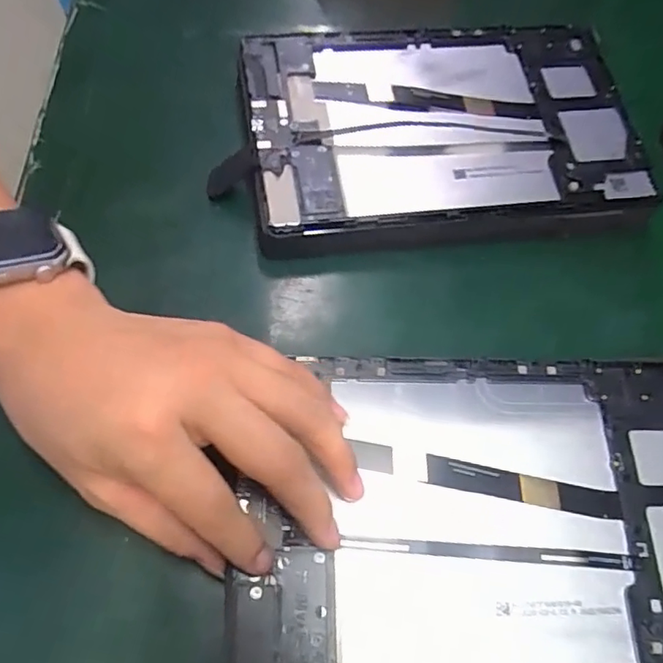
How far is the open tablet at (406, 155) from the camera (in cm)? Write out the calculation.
Edges: (207, 180), (640, 140)
True size ~ 27.0 cm
Size in the image = sqrt((640 - 207)**2 + (180 - 140)**2) = 435 px
Focal length ~ 560 px
Distance from the camera = focal length * true size / size in the image = 560 * 27.0 / 435 = 34.8 cm
